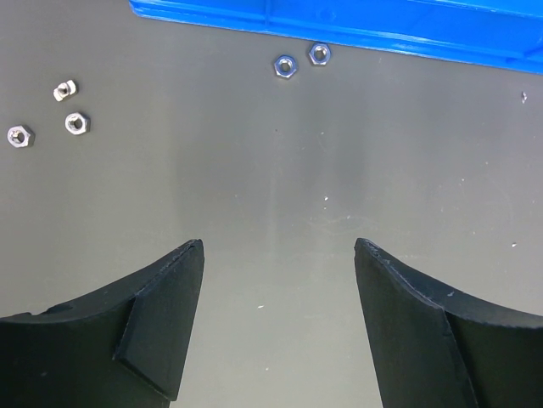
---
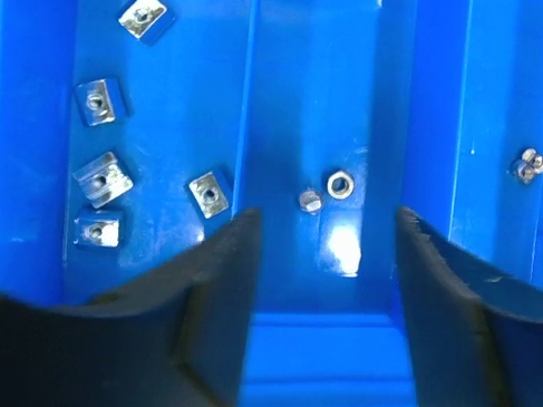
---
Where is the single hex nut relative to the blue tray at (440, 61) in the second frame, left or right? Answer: left
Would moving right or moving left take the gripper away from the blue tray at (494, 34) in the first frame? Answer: left
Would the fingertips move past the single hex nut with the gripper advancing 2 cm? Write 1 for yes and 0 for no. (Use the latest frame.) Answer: 0
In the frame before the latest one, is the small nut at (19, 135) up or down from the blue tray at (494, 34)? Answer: down
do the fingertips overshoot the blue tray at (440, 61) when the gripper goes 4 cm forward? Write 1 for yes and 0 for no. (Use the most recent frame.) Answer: 0
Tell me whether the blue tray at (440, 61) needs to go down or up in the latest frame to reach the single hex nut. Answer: down
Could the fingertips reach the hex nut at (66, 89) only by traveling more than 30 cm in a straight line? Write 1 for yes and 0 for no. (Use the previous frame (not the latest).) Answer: 0
